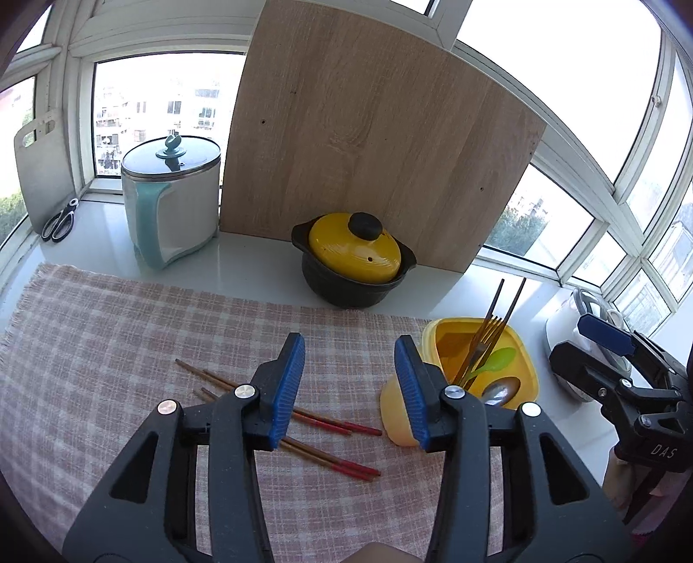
What's the distance to the yellow tub seen at x=446, y=338 from the camera position in centimeters? Roughly is fine. Number only.
=> 28
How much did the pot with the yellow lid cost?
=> Can't tell from the photo.
Please tell me the depth of the spot at pixel x=503, y=86 as seen from the camera. (in centimeters) Roughly is fine. Number only.
=> 33
hey which is further back, the spot at pixel x=296, y=204 or the spot at pixel x=494, y=473
=> spot at pixel x=296, y=204
Compute the depth of the green spoon seen at x=494, y=361 in camera coordinates. (in centimeters) Roughly is fine. Number only.
=> 27
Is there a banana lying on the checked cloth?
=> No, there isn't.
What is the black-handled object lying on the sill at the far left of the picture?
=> A pair of scissors.
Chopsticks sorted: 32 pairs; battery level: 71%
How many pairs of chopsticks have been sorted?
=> 32 pairs of chopsticks have been sorted.
